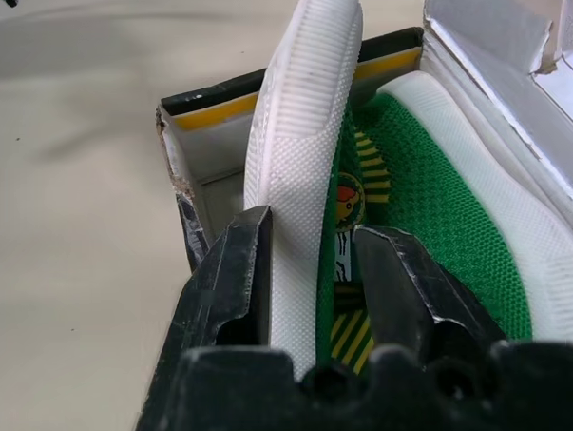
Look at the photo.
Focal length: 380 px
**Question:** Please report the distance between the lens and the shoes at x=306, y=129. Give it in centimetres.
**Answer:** about 10.5 centimetres

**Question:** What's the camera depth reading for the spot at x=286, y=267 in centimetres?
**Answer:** about 10.7 centimetres

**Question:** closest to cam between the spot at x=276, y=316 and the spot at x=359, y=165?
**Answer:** the spot at x=276, y=316

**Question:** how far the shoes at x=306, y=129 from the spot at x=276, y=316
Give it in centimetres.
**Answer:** about 5.3 centimetres

